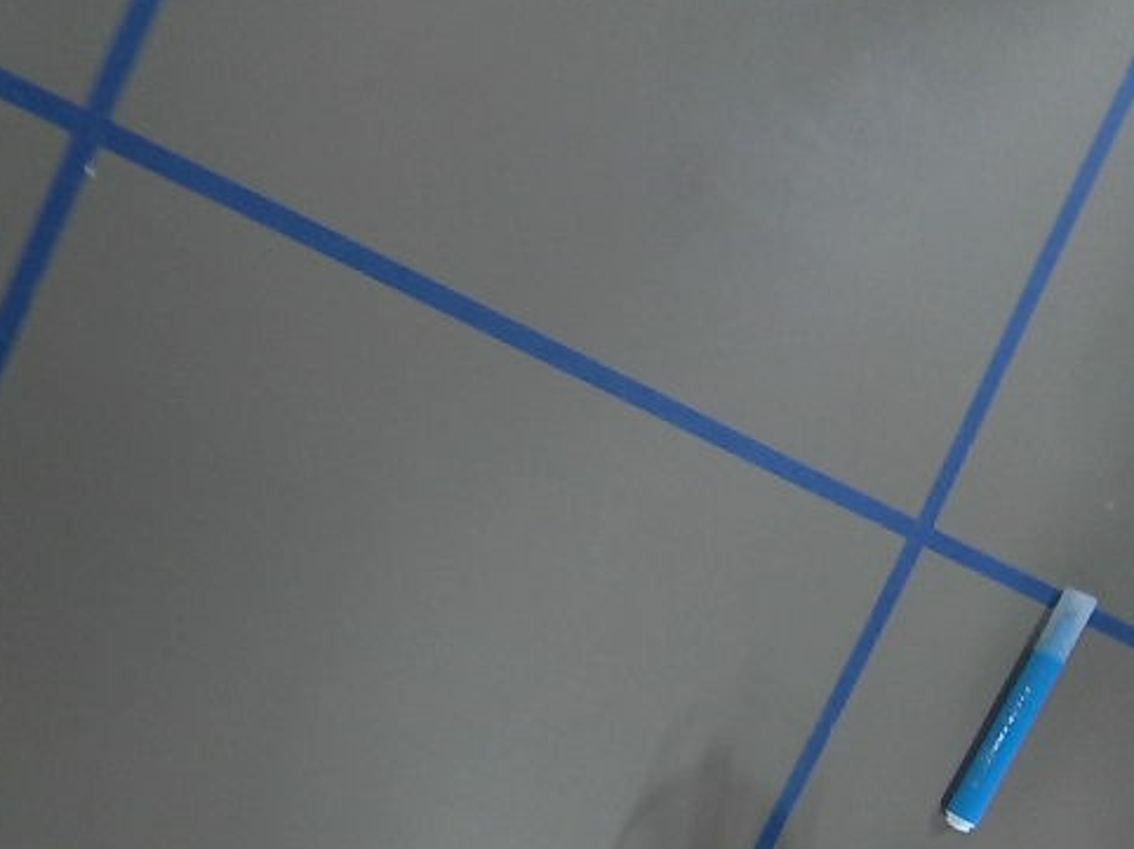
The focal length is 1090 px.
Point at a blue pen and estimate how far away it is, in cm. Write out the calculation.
Location: (979, 781)
Edge pixels: (955, 828), (1081, 594)
Size in the image = sqrt((1081 - 955)^2 + (828 - 594)^2) = 266 px
Real size ≈ 13.2 cm
Depth = focal length * real size / size in the image = 1090 * 13.2 / 266 = 54.1 cm
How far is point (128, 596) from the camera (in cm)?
43.9
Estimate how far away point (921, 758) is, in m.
0.545
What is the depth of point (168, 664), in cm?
44.8
